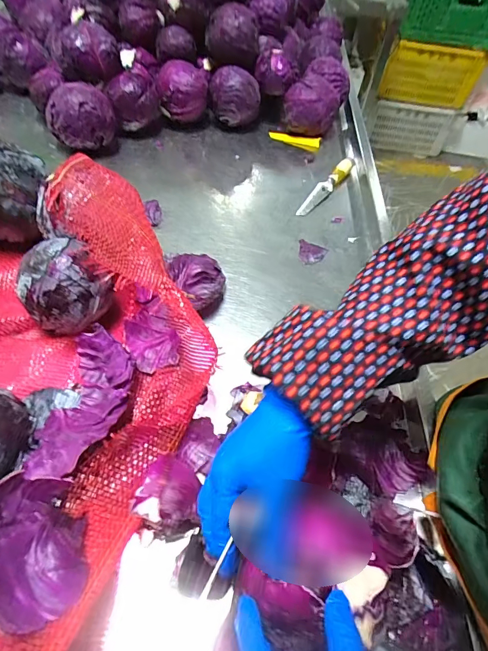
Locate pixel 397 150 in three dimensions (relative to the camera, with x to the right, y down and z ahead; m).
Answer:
(1.000, -1.141, 2.572)

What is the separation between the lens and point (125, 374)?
44.1cm

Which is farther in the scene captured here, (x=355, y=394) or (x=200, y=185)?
(x=200, y=185)

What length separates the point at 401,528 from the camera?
0.348 meters

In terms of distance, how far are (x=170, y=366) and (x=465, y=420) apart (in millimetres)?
317

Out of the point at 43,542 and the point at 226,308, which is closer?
the point at 43,542

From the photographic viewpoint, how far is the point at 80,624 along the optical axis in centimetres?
27.6

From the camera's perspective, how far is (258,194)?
0.740 m

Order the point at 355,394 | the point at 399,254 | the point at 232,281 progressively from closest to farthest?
1. the point at 355,394
2. the point at 399,254
3. the point at 232,281

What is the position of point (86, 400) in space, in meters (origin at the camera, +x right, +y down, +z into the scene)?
(-0.180, 0.086, 0.451)

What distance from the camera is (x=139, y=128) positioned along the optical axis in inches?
31.79

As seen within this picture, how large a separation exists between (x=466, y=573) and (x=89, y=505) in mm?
324

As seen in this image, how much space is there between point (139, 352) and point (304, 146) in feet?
2.078

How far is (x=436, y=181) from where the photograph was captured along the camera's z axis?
8.215 feet

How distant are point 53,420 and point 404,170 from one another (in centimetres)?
271.3

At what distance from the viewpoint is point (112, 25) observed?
860 mm

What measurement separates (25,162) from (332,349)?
20.70 inches

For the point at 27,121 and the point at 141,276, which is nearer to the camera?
the point at 141,276

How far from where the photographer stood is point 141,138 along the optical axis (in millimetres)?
823

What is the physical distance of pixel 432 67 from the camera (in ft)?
7.428

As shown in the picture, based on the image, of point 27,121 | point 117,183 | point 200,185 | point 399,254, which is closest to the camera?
point 399,254

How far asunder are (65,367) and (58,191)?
21.6 centimetres

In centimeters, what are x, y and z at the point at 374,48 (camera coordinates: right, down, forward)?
(75.3, -159.6, 227.7)
